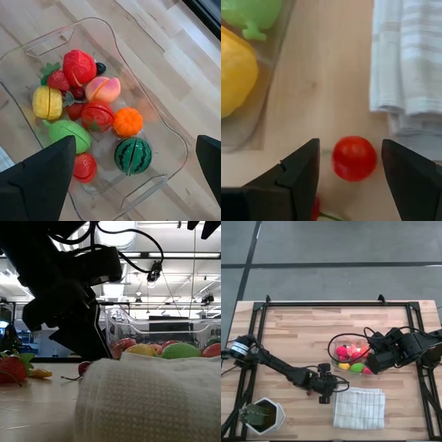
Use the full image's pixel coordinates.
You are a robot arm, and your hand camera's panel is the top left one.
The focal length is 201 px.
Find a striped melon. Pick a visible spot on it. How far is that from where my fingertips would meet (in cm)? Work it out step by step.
Where the fingertips would meet: pixel (142, 144), depth ≈ 10.9 cm
Striped melon: pixel (133, 155), depth ≈ 30.4 cm
Forward = object depth - fingertip depth = 30.4 - 10.9 = 19.5 cm
Right of the fingertips ≈ 0.5 cm
Down from the fingertips ≈ 5.0 cm
Distance = √(forward² + right² + down²) = √(19.5² + 0.5² + 5.0²) = 20.1 cm
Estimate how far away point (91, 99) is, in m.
0.335
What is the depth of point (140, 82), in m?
0.401
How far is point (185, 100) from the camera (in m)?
0.411
